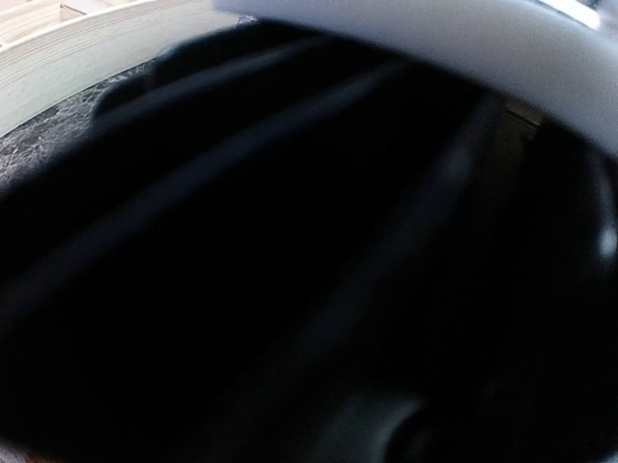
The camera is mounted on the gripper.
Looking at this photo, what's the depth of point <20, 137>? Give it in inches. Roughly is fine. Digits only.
6
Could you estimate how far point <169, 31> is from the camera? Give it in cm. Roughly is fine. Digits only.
22
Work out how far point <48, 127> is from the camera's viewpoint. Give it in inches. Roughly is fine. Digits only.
6
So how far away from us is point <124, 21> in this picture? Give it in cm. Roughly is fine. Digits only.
17
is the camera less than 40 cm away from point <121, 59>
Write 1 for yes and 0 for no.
1
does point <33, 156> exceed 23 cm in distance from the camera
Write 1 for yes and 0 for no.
0
